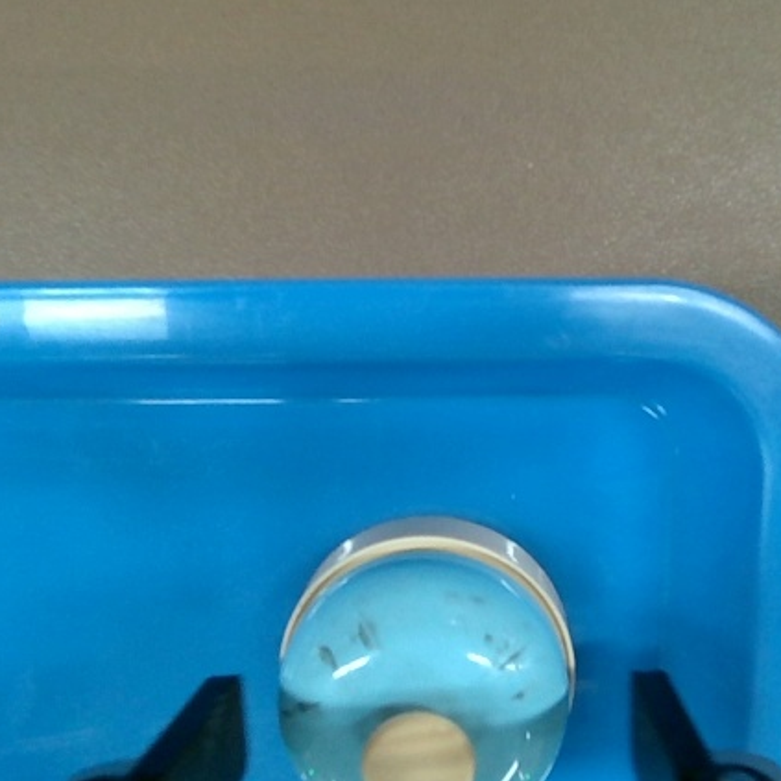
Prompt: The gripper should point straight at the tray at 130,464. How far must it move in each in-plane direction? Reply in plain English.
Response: Slide 0.067 meters left and 0.053 meters up.

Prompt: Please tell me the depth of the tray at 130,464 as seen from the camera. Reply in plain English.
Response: Approximately 0.157 meters.

